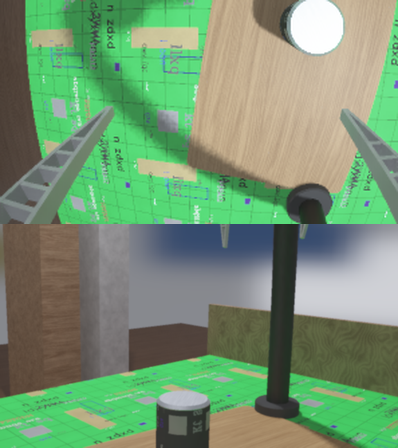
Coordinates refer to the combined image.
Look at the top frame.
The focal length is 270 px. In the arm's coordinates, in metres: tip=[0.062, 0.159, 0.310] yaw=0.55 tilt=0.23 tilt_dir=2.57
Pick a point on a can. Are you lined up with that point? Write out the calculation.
Can: pixel (312, 26)
Spot straight below the gripper: (248, 48)
Offset right in the image ≈ 0.080 m
Offset up in the image ≈ 0.039 m
Image right, in the arm's axes = (cos(yaw), sin(yaw)) = (cos(0.55), sin(0.55)) = (0.853, 0.523)
Image up, in the arm's axes = (-sin(yaw), cos(yaw)) = (-0.523, 0.853)
Move = offset right × image right + offset up × image up = 0.080 × (0.853, 0.523) + 0.039 × (-0.523, 0.853) = (0.048, 0.075) m
Goal = tip + move = (0.062, 0.159) + (0.048, 0.075) = (0.110, 0.234) m
Distance to move = √(0.048² + 0.075²) = 0.089 m
Lined up (within 0.02 m)? 0.089 ≥ 0.02, so no
